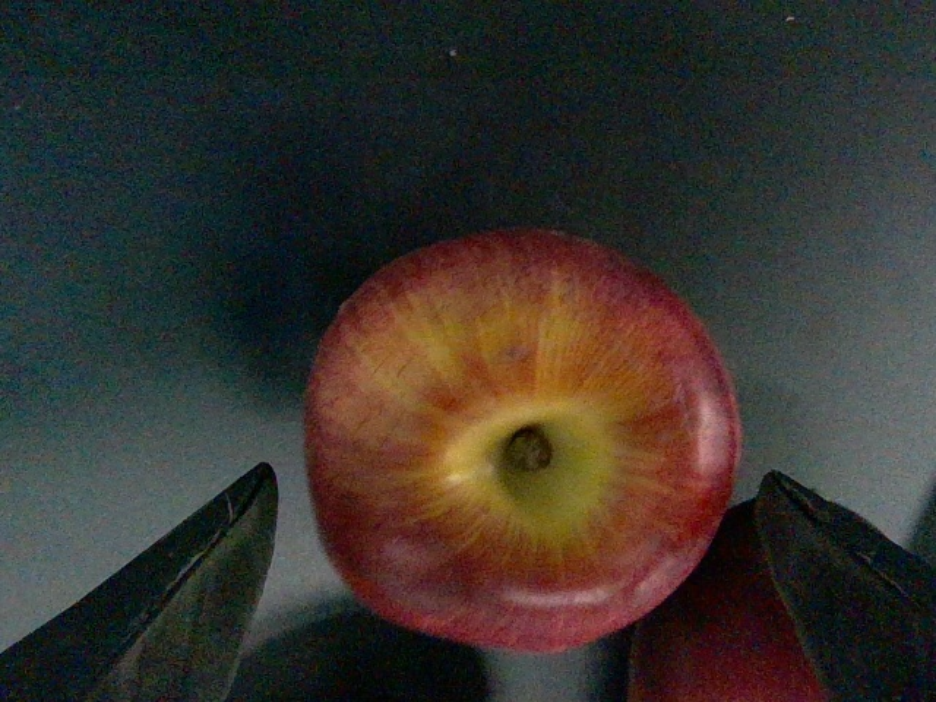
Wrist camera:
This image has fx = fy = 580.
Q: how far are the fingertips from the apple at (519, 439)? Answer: 1.4 centimeters.
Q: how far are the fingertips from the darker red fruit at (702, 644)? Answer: 6.1 centimeters.
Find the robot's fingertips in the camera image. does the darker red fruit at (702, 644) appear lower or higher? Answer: Lower.
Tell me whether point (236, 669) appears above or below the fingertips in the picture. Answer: Below.
